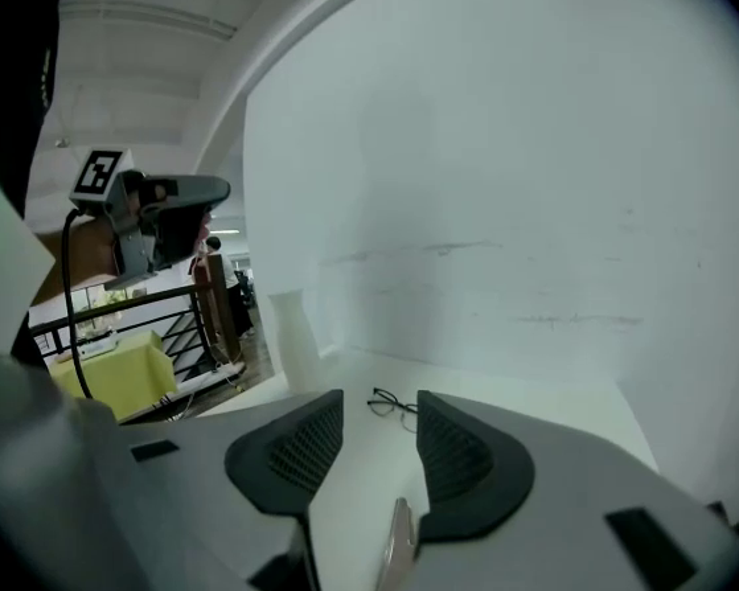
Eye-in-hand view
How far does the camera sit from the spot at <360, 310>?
approximately 55.3 centimeters
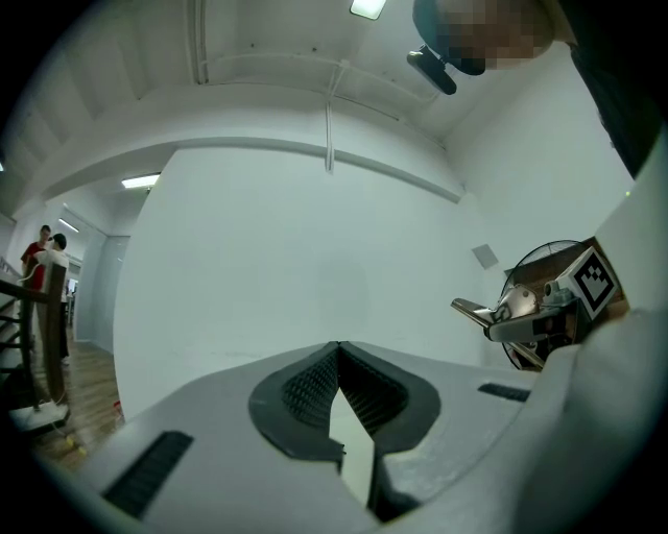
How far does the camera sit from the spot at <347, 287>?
approximately 66.3 centimeters
